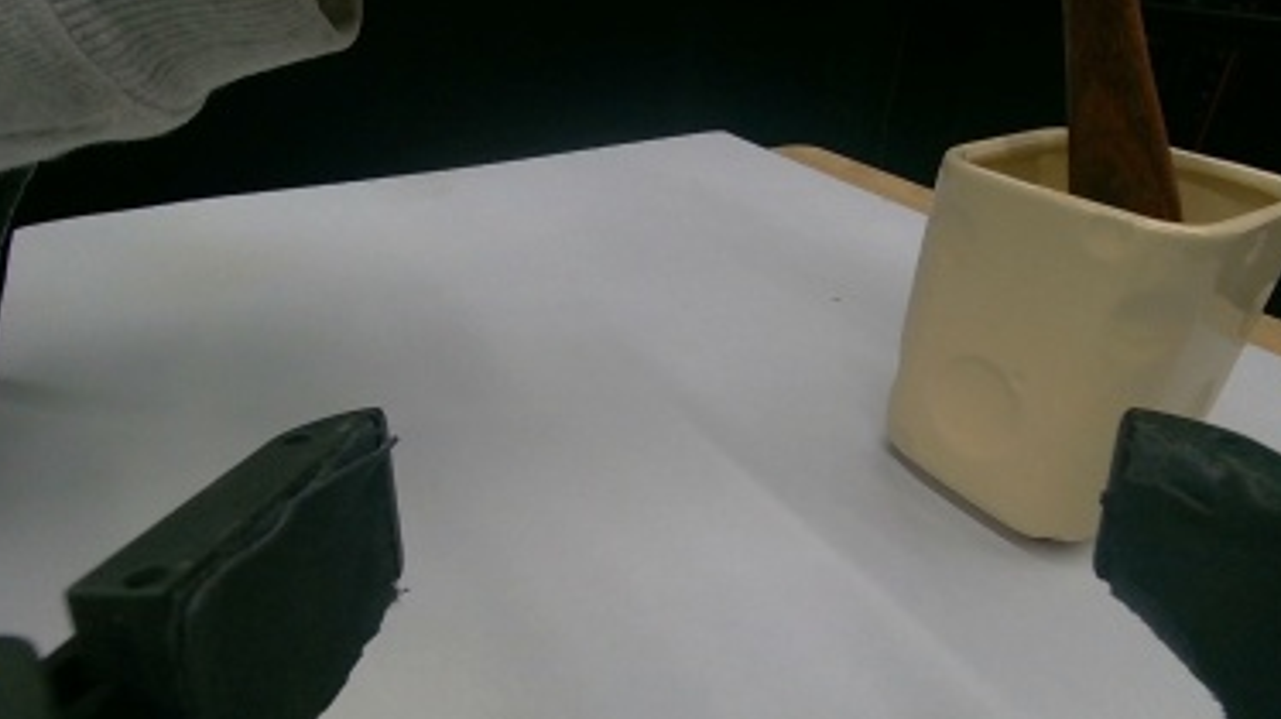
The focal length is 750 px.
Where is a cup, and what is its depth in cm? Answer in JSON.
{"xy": [1087, 306], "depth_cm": 19.0}
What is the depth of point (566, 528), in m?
0.24
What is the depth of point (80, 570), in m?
0.22
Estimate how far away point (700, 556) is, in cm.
22.9
